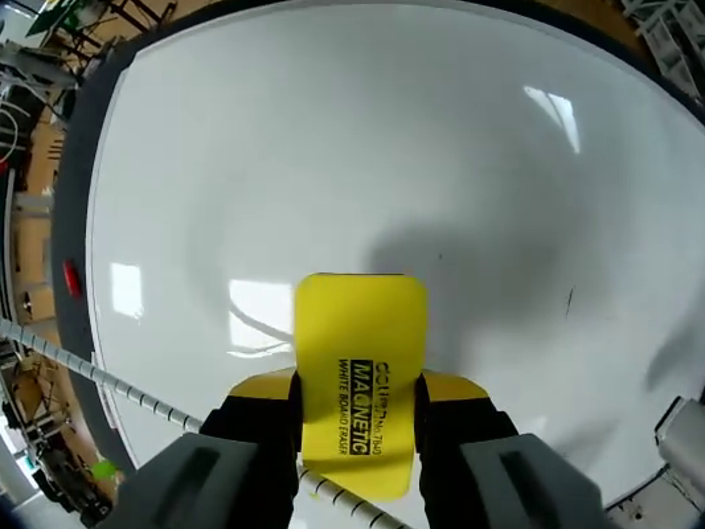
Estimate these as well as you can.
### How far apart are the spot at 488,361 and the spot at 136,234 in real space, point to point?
About 11.6 in.

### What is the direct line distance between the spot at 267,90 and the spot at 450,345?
Best guess: 8.5 in.

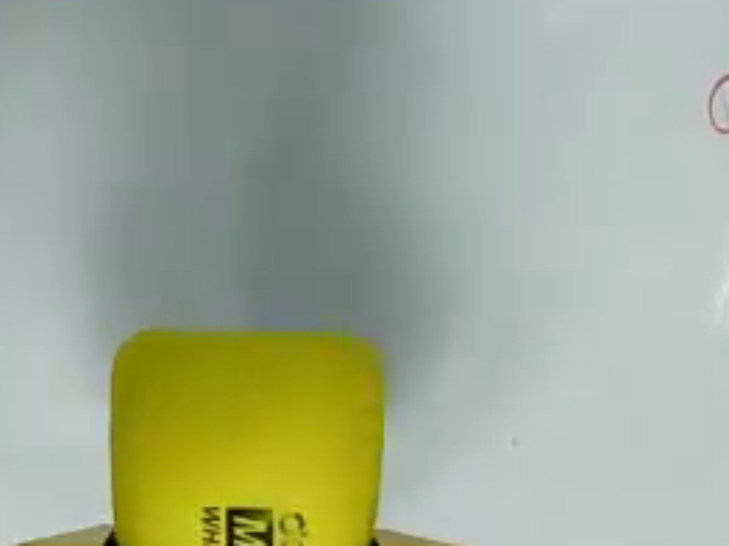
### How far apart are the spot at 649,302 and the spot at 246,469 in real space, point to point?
About 6.5 in.

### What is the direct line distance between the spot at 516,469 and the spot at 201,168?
Best guess: 5.4 in.

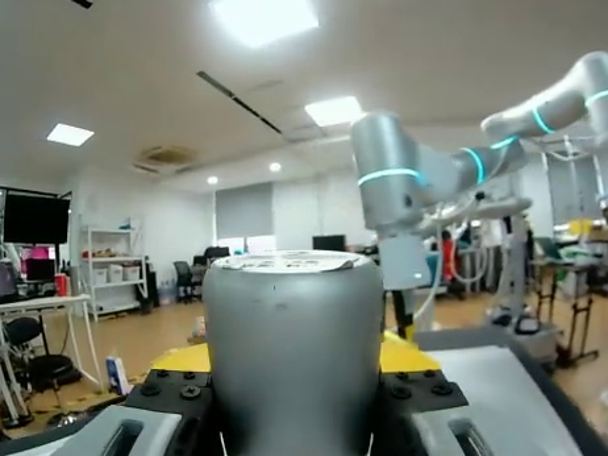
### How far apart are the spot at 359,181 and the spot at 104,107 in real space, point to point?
About 126.9 in.

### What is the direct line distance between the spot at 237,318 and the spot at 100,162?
Best guess: 201.4 in.

